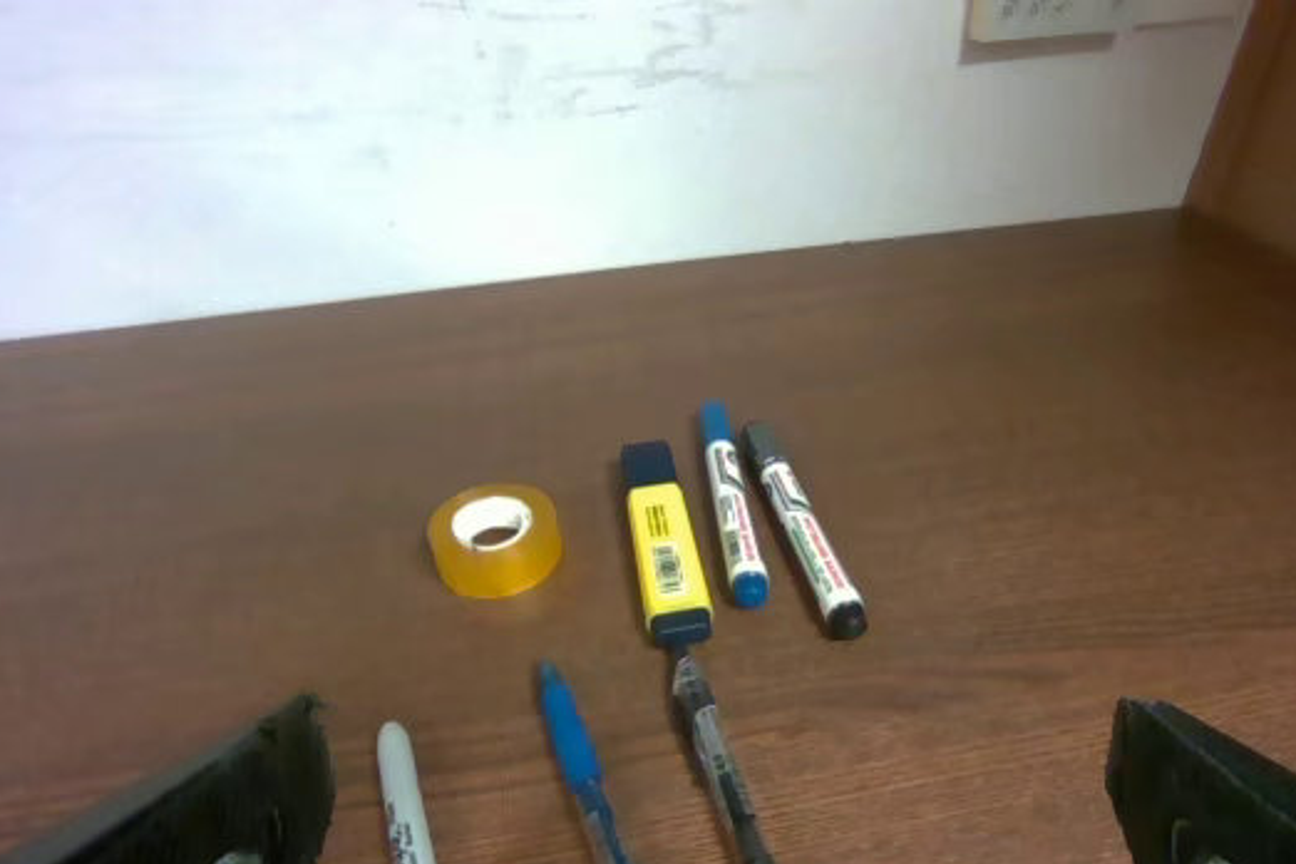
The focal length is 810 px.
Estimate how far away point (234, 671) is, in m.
0.307
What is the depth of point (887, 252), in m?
0.618
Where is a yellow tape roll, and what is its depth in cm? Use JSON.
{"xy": [495, 525], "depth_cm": 35.2}
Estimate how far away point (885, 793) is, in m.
0.258
